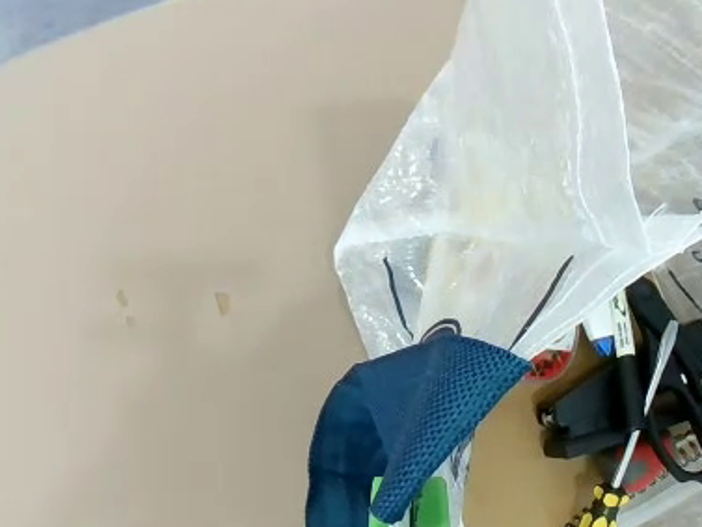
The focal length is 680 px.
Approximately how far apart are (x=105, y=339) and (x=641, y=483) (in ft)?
1.047

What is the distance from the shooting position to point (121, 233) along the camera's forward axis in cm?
38.3

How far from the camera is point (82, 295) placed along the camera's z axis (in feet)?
1.243

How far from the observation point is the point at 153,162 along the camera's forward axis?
38.6 cm

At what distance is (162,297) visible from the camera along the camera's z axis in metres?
0.380

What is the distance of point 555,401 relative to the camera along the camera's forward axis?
14.04 inches

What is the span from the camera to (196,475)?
1.221 feet

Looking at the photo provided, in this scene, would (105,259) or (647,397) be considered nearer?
(647,397)

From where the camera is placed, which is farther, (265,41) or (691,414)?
(265,41)

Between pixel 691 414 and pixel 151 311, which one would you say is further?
pixel 151 311

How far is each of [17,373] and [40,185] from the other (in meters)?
0.113

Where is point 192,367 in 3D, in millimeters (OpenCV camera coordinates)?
(-91, 58, 377)

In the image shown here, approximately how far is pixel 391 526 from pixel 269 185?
29.0 centimetres

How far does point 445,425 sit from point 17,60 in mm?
394

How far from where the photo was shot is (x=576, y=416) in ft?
1.127

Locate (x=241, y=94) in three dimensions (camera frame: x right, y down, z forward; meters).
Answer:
(-0.066, -0.100, 0.391)

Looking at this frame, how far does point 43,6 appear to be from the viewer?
4.363 feet

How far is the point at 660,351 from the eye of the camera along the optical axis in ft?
1.061

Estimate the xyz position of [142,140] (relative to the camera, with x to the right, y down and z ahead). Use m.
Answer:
(-0.124, -0.074, 0.387)

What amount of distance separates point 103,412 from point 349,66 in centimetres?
24.9

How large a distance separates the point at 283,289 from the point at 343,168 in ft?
0.253
